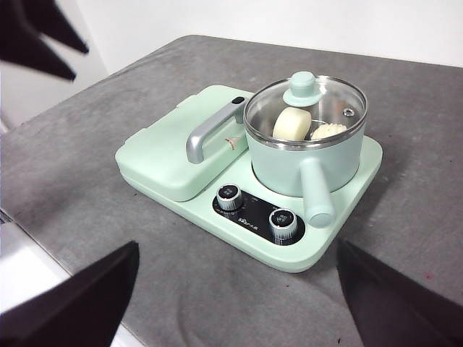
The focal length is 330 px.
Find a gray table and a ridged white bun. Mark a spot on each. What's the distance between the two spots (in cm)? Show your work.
Gray table: pixel (109, 167), depth ≈ 64.3 cm
Ridged white bun: pixel (328, 131), depth ≈ 41.1 cm
Offset in the image plane ≈ 36.8 cm
Depth offset = 64.3 − 41.1 = 23.2 cm
Total distance = √(offset in the image plane² + depth offset²) = √(36.8² + 23.2²) = 43.5 cm
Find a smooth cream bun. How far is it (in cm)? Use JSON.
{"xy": [291, 124], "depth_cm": 44.2}
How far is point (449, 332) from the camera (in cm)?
6.7
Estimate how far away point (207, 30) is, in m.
1.08
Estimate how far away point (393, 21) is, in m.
0.73
